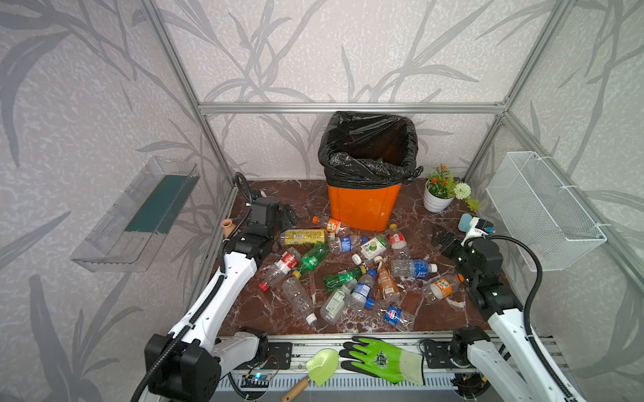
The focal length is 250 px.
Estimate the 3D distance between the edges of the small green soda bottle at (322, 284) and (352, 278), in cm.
10.5
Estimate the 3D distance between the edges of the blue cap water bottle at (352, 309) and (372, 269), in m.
0.161
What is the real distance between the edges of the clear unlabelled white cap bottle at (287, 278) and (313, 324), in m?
0.174
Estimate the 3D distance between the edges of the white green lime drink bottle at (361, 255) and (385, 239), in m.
0.115
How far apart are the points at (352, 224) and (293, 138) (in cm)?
45.7
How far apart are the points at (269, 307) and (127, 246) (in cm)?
44.7
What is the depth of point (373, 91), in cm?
93.6
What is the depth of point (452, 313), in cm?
83.5
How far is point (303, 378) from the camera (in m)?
0.708
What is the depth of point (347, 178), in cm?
80.4
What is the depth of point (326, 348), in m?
0.770
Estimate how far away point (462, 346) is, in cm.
65.4
